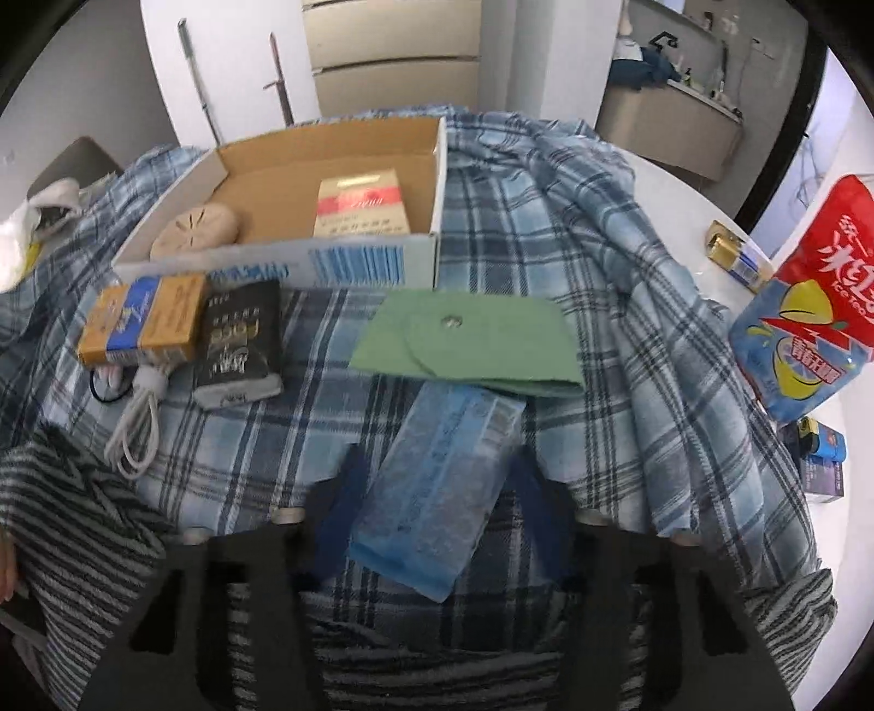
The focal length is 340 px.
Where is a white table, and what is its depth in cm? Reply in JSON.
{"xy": [683, 197], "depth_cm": 27.6}
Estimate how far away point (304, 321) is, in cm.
17.3
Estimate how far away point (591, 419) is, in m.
0.146
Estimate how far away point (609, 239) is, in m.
0.171
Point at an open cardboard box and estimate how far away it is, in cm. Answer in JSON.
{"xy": [257, 164], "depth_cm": 26.3}
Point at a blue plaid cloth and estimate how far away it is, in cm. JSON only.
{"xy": [547, 219], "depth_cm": 21.1}
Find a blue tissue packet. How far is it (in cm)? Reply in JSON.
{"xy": [437, 487], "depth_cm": 10.7}
